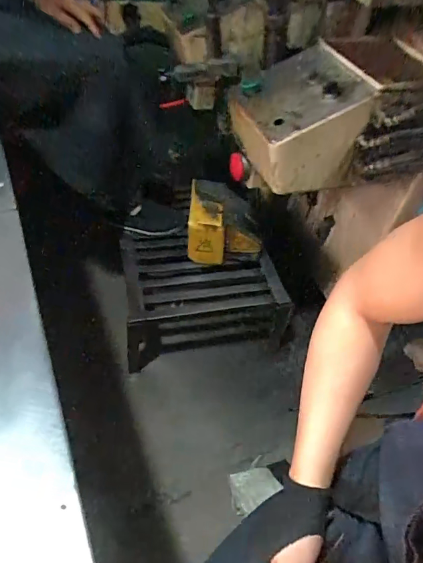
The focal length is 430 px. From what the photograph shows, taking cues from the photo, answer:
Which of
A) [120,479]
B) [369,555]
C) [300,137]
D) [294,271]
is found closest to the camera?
[369,555]

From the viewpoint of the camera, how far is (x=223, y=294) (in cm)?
124.2

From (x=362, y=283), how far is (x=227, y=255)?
0.88 meters

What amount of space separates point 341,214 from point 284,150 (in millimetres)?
455

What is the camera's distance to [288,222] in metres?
1.39

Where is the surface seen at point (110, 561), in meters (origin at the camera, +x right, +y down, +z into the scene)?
(-0.225, 0.622, 0.959)

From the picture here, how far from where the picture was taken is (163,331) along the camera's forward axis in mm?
1383

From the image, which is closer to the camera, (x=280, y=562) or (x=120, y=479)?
(x=280, y=562)

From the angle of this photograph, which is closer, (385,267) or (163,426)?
(385,267)

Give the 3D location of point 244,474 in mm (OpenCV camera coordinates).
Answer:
(51, 298, 668)

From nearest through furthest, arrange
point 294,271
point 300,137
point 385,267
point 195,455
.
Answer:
point 385,267, point 300,137, point 195,455, point 294,271

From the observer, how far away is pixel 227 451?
1.22 meters

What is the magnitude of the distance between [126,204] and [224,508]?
912mm

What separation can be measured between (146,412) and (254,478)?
0.63 metres

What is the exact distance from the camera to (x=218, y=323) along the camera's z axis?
1.41m

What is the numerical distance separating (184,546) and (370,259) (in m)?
0.92

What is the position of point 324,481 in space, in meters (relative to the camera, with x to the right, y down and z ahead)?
(0.117, 0.207, 0.448)

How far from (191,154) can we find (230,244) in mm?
283

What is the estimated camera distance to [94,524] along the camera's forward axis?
100.5cm

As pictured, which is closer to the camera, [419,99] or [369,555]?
[369,555]

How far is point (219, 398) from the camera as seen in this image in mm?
1307

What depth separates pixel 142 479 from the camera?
111.2 cm

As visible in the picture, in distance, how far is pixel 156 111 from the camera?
1138 mm
